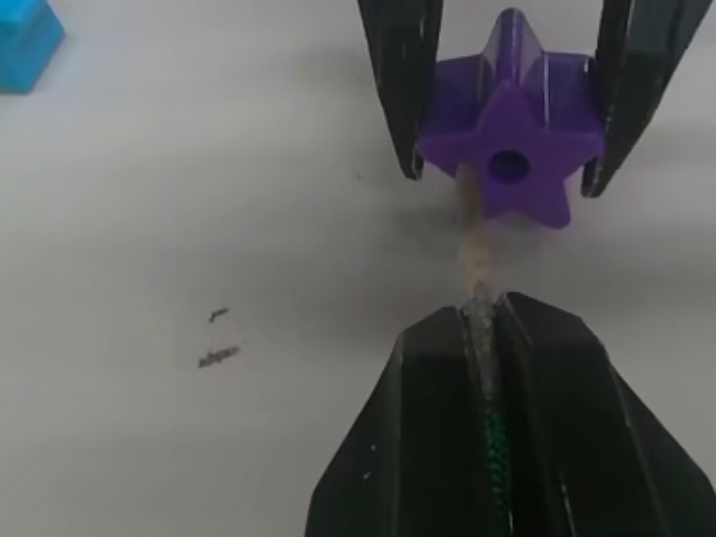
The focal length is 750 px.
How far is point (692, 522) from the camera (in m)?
0.063
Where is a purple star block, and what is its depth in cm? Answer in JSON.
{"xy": [511, 113], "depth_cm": 12.4}
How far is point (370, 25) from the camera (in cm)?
12.6
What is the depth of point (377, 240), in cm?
15.0
